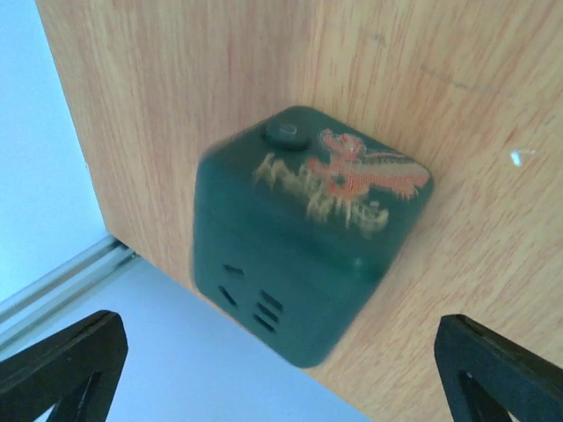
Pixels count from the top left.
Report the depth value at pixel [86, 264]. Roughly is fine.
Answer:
approx. 13 in
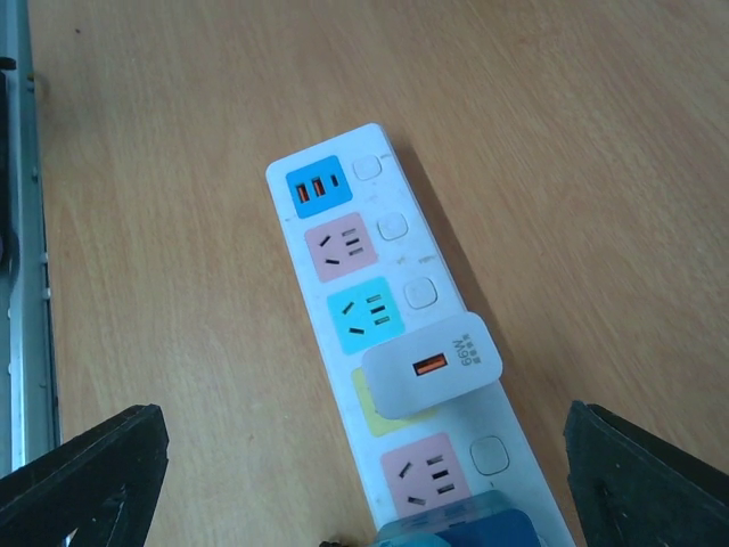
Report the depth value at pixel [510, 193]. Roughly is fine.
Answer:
approx. 11 in
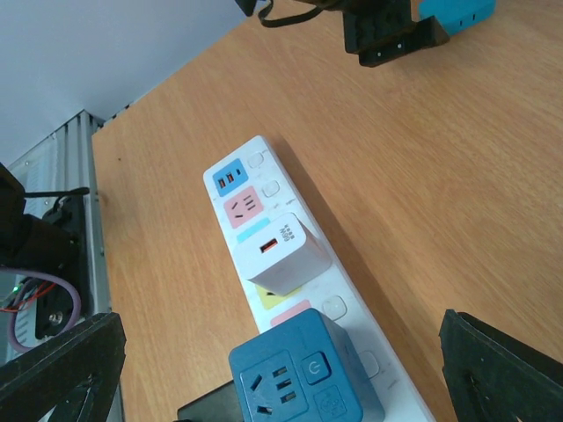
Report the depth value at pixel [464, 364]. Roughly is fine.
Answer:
approx. 3 in
